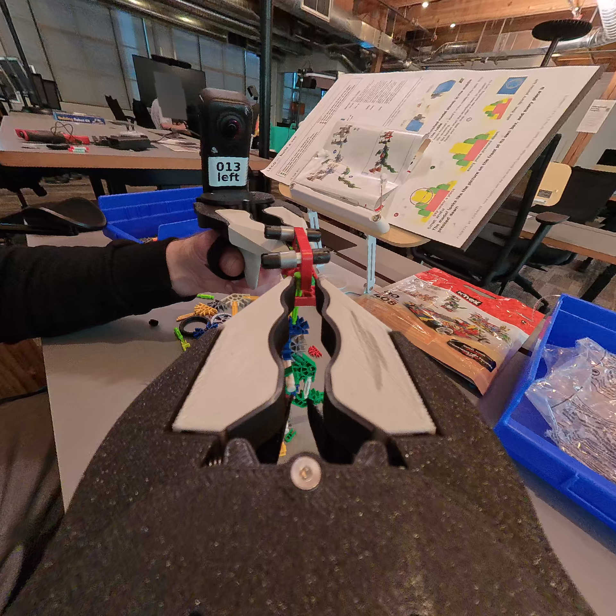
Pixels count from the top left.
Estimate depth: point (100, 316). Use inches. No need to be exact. Around 13 inches.
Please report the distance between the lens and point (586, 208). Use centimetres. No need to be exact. Maybe 192 centimetres.
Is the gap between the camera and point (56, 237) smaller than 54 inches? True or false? True
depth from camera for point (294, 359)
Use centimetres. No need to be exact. About 21 centimetres from the camera.
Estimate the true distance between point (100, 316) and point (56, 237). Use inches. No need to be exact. My estimate is 16 inches.
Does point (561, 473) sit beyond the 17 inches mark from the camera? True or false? False
